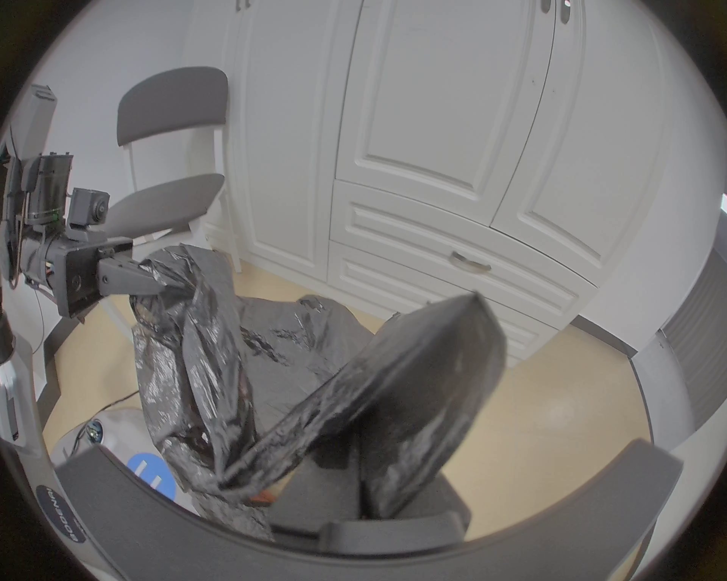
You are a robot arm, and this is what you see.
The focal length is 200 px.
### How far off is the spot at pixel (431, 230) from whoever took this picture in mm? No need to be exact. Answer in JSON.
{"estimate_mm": 458}

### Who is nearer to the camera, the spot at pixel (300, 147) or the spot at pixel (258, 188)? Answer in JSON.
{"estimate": "spot at pixel (300, 147)"}

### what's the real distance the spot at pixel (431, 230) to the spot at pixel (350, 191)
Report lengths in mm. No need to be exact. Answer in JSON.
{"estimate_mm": 227}

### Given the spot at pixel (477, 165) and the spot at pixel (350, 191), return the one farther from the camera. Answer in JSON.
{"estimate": "spot at pixel (350, 191)"}

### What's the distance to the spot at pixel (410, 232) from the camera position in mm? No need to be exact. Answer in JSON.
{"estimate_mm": 482}

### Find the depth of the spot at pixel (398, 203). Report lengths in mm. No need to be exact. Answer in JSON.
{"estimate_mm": 448}

